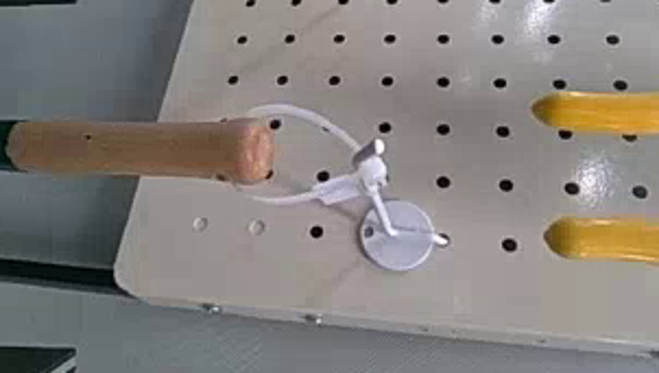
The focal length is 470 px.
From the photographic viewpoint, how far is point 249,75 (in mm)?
265

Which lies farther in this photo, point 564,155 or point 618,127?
point 564,155

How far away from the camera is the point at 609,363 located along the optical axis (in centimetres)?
22.1

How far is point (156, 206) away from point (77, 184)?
90mm

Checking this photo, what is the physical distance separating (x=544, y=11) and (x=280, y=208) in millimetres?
181

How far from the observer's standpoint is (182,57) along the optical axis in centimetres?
27.6

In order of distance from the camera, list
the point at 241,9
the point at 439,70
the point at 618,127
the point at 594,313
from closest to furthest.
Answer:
the point at 618,127
the point at 594,313
the point at 439,70
the point at 241,9

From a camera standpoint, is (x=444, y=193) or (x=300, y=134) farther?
(x=300, y=134)

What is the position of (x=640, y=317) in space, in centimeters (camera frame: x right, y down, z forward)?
(12.7, 5.4, 19.8)

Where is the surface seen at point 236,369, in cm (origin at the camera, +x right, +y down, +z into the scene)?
(-4.7, 9.3, 23.7)

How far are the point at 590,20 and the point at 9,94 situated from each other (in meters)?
0.380

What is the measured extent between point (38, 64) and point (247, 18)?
17.5 cm

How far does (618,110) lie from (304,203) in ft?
0.447

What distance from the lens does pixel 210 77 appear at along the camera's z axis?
0.878 ft

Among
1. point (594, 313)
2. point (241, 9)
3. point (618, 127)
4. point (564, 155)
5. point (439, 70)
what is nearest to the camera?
point (618, 127)

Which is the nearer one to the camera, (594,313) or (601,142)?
(594,313)

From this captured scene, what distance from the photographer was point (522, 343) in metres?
0.217

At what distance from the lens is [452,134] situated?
0.238m

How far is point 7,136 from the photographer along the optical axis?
0.150 m

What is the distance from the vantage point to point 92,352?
0.248 metres

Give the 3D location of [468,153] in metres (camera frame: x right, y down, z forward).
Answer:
(0.067, -0.016, 0.233)

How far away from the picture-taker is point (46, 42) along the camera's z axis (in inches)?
13.55

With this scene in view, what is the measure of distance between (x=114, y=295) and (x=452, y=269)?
7.15 inches
